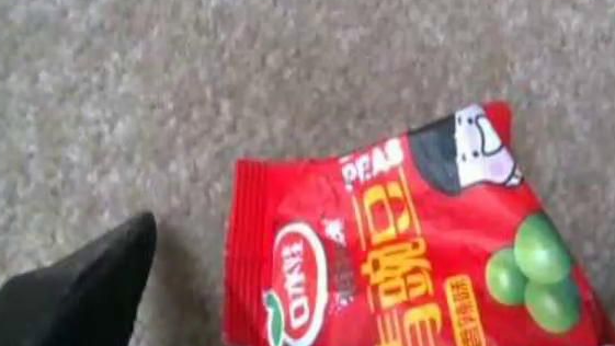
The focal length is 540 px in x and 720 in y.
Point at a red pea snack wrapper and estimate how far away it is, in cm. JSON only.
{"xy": [398, 266], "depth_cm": 10.4}
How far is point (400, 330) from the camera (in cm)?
10.0
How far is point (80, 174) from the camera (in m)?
0.127
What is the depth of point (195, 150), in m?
0.128
